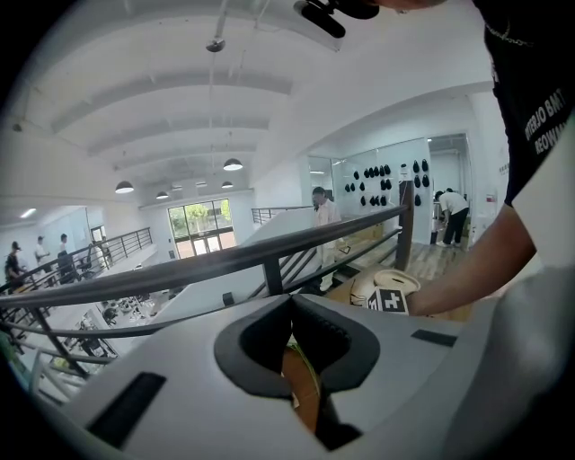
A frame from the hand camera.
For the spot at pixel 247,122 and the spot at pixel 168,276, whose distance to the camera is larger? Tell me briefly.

It would be the spot at pixel 247,122.

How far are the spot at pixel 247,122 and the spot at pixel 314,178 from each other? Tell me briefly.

My estimate is 2.61 m.

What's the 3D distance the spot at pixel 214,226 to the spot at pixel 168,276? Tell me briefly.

Looks like 7.02 m.

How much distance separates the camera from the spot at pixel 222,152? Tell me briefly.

Roughly 4.29 m.

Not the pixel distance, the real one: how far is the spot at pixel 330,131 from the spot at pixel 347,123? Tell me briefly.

About 0.35 m apart.

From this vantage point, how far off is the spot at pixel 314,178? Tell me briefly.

3.82 m.

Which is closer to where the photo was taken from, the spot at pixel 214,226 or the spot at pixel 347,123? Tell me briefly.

That would be the spot at pixel 347,123.

